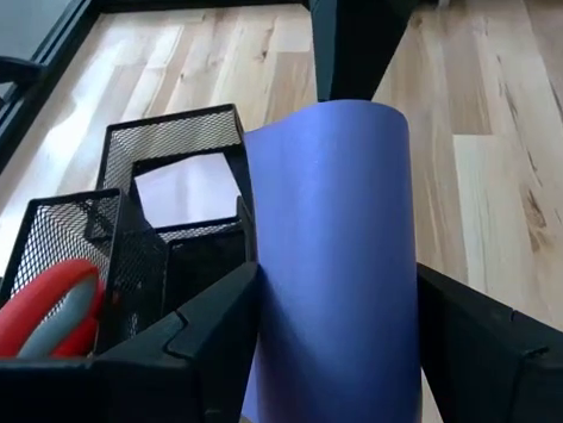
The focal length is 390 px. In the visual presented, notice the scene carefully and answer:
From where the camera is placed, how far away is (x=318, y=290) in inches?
3.25

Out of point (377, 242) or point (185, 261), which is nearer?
point (377, 242)

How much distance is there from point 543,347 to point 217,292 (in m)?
0.061

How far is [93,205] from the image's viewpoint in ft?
0.698

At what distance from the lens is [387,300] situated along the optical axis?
8.2 centimetres

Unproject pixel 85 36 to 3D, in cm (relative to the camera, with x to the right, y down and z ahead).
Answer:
(-23.6, -21.1, 47.5)

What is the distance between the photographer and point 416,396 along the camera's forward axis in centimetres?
8.5

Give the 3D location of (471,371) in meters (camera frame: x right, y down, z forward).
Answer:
(0.036, 0.030, 0.070)

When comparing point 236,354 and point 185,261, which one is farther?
point 185,261

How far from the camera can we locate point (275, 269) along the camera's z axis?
9.1 centimetres

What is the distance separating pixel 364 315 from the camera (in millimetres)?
80

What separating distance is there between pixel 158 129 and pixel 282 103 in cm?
11.8

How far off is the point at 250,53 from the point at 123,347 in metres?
0.399

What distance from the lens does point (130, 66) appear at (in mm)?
434

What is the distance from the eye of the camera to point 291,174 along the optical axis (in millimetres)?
89

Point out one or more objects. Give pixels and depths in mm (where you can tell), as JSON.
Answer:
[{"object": "black mesh organizer", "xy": [162, 194]}, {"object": "red-handled scissors", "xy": [38, 312], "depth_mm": 119}]

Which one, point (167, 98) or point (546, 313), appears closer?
point (546, 313)

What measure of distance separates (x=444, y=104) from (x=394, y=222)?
29.2cm
